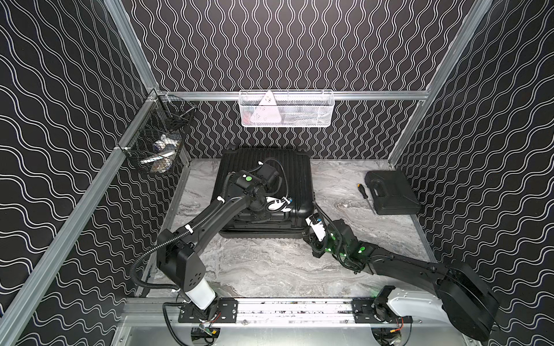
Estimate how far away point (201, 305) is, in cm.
61.3
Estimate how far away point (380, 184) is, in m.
1.048
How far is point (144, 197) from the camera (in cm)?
88.0
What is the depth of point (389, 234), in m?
0.946
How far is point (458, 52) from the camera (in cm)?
79.9
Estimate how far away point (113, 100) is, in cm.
71.4
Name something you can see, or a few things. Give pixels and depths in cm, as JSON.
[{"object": "black handled screwdriver", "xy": [361, 189], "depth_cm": 108.2}, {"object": "black wire corner basket", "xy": [154, 144], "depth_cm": 85.6}, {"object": "silver items in black basket", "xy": [164, 149], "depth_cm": 87.2}, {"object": "pink triangular card", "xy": [267, 112], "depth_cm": 88.5}, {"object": "black plastic tool case", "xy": [391, 192], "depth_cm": 102.0}, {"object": "aluminium frame crossbar", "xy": [162, 95], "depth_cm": 92.8}]
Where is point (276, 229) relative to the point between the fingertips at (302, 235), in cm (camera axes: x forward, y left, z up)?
-0.6, 10.3, 2.5
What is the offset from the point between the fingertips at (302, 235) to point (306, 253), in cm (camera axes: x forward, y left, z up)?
5.9, -2.3, -9.0
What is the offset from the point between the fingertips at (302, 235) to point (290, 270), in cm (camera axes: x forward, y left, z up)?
1.5, 4.6, -14.0
